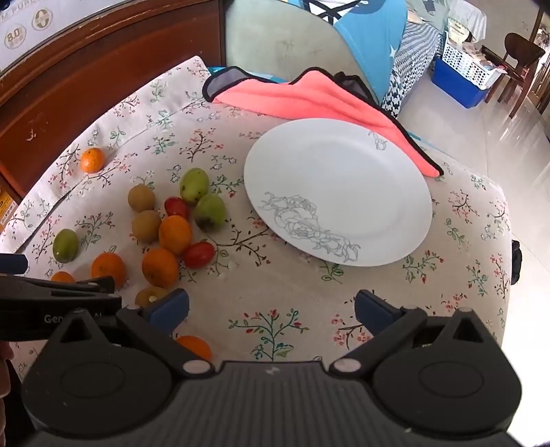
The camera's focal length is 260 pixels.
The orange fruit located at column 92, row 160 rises 2.3 cm from the tabletop.
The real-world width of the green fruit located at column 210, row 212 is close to 3.0 cm.
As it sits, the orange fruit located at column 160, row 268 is 2.6 cm tall.
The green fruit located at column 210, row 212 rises 2.4 cm from the tabletop.
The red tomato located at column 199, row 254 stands 1.5 cm high.
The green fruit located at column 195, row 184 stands 2.3 cm high.
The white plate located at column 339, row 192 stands 1.6 cm high.
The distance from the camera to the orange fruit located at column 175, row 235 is 19.7 cm.
